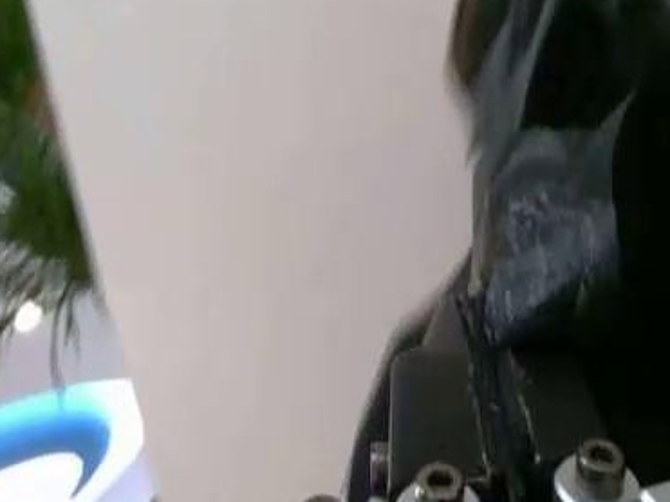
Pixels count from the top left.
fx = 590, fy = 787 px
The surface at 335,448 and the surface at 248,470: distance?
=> I get 120 mm.
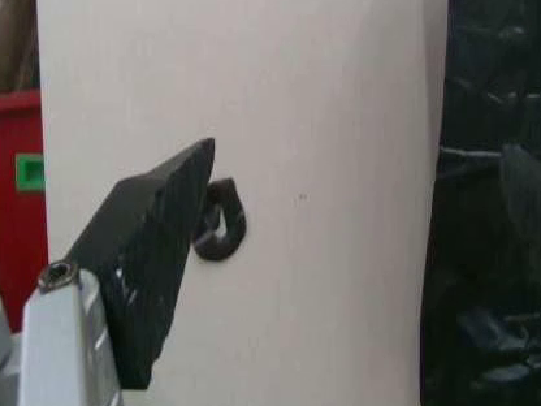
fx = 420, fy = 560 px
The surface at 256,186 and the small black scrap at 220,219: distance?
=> I get 47 mm.
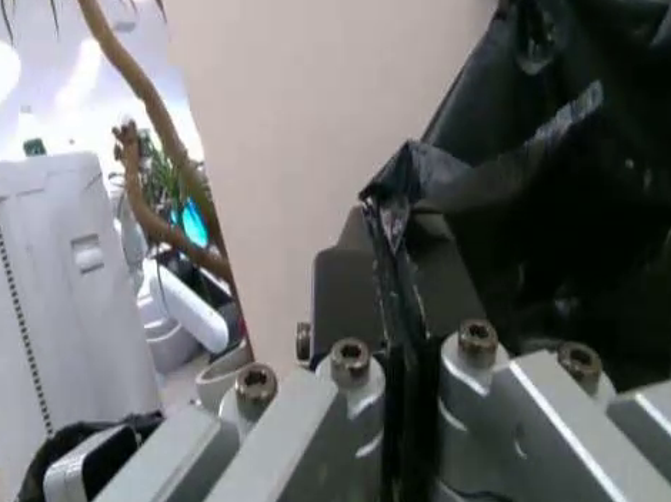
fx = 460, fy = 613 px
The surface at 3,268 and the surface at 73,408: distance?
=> I get 310 mm.
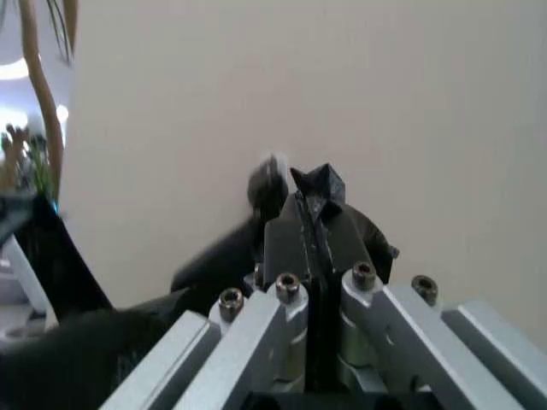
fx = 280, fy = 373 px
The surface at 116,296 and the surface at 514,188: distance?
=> I get 749 mm.
